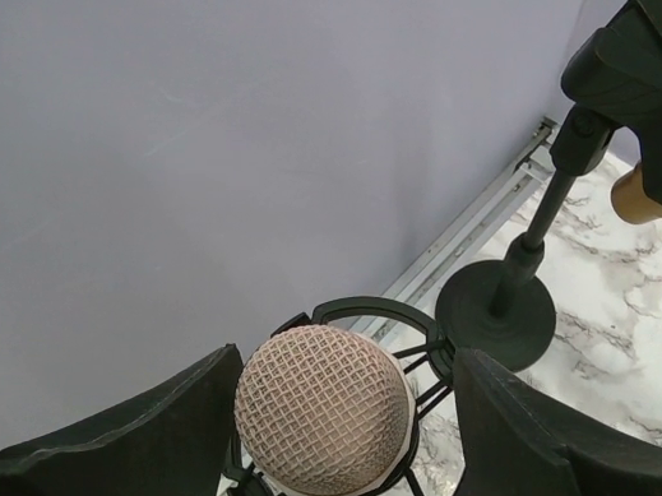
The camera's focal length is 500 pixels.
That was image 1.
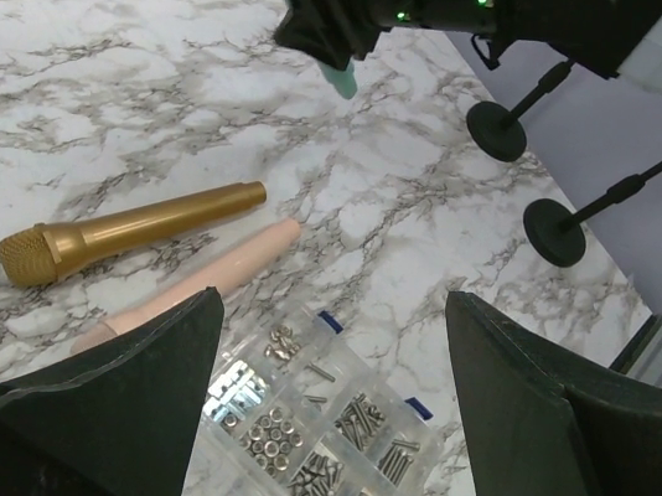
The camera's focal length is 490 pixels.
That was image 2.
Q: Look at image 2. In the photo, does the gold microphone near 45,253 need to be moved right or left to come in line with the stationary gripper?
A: right
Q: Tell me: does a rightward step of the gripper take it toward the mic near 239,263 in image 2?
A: no
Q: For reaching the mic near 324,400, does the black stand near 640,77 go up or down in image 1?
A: down
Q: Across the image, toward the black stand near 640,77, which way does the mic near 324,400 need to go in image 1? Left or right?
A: right
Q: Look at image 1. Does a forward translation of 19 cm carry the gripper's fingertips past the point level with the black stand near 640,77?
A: yes
